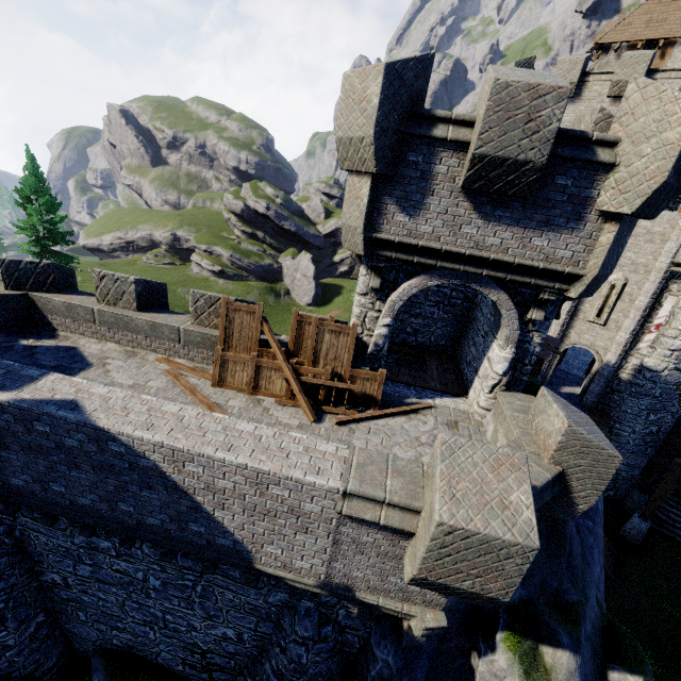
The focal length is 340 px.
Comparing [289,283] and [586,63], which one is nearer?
[586,63]

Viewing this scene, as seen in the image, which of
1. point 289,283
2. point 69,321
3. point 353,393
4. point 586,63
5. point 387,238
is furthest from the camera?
point 289,283

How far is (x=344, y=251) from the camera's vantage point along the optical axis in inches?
2542

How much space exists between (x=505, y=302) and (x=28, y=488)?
1110 cm

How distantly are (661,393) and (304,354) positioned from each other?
66.1 feet

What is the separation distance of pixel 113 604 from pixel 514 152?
1443cm

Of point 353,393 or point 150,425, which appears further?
point 353,393

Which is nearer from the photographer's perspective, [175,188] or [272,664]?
[272,664]

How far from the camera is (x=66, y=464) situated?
21.0ft

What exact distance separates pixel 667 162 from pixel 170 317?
11694 millimetres

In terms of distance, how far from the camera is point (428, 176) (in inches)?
283

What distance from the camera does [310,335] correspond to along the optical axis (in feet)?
28.7

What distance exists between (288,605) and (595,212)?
35.3 ft

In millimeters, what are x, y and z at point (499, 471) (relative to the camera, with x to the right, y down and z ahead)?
(2336, 1930, 5000)

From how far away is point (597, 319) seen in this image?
60.6 ft

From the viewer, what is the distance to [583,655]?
764 centimetres

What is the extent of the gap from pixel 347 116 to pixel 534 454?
7932 millimetres

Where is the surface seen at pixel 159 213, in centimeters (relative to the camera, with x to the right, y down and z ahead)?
(-3686, -2584, 6919)

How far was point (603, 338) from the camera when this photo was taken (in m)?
18.6

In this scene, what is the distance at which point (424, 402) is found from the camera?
9797mm

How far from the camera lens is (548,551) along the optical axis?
7816mm

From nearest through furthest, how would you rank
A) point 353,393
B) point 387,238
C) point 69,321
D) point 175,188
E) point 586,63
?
point 387,238 → point 353,393 → point 69,321 → point 586,63 → point 175,188

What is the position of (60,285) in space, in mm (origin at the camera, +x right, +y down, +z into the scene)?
(-8517, -1665, 10344)
